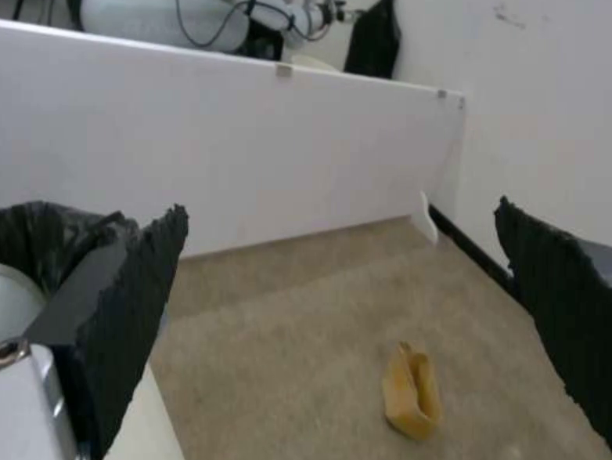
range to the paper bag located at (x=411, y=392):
84.2 centimeters
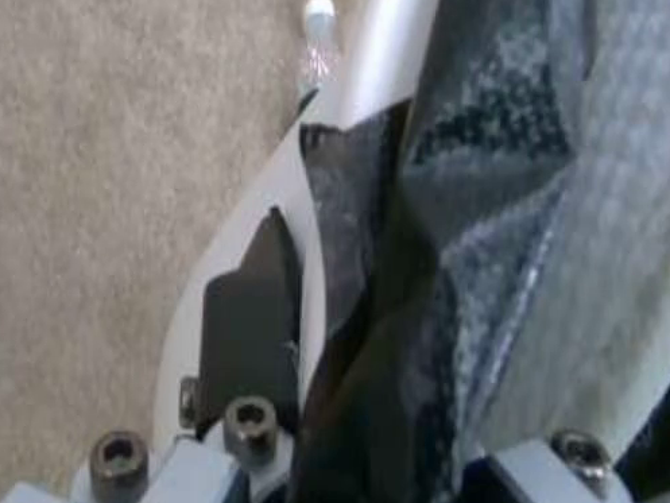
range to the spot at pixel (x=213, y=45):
60.9 centimeters
